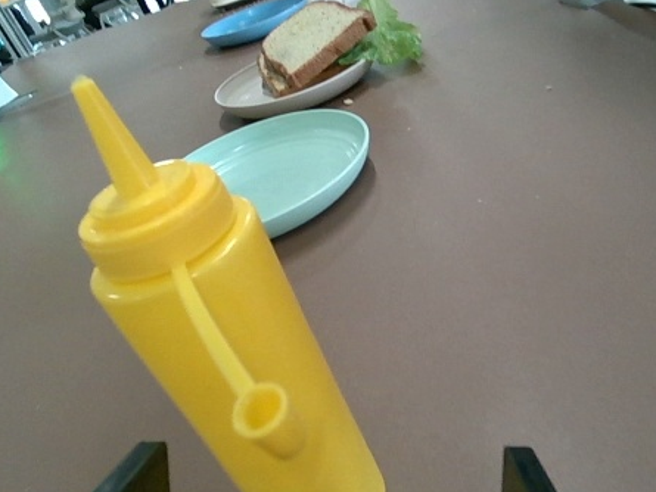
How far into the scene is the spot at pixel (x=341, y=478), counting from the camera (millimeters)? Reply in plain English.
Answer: The spot at pixel (x=341, y=478) appears at a camera distance of 196 mm.
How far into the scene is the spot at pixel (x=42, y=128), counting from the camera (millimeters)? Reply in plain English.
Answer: The spot at pixel (x=42, y=128) appears at a camera distance of 920 mm.
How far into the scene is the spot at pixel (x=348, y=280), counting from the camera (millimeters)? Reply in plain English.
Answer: The spot at pixel (x=348, y=280) appears at a camera distance of 348 mm.
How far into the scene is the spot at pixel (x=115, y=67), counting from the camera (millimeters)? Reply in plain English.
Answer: The spot at pixel (x=115, y=67) appears at a camera distance of 1161 mm.
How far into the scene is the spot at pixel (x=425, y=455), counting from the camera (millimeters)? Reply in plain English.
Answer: The spot at pixel (x=425, y=455) appears at a camera distance of 233 mm.
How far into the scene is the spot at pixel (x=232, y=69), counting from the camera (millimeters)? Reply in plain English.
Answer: The spot at pixel (x=232, y=69) appears at a camera distance of 864 mm.
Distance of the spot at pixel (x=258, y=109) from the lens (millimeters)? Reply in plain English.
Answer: Measured from the camera, the spot at pixel (x=258, y=109) is 608 mm away.
